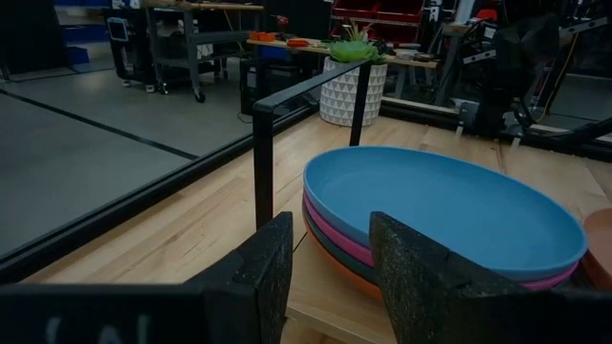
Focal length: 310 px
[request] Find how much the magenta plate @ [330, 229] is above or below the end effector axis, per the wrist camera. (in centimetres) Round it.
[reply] 5 centimeters down
